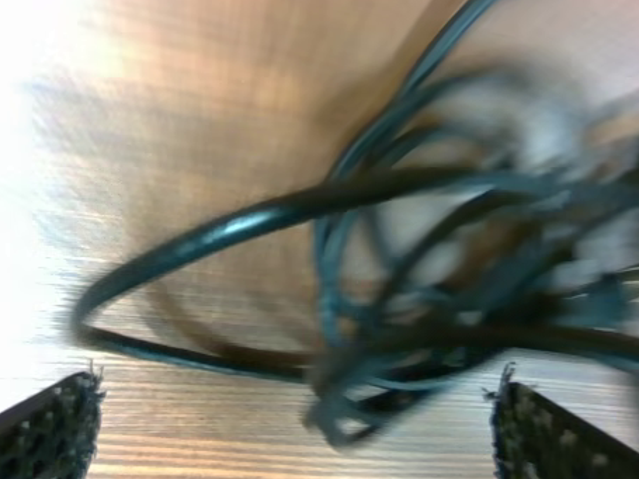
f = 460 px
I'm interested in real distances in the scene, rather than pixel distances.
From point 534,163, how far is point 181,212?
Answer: roughly 12.2 centimeters
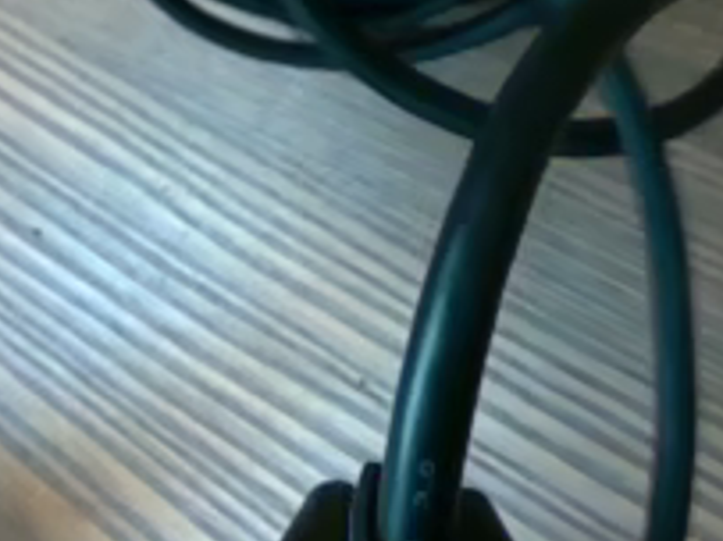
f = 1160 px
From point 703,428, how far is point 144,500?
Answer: roughly 15.0 centimeters
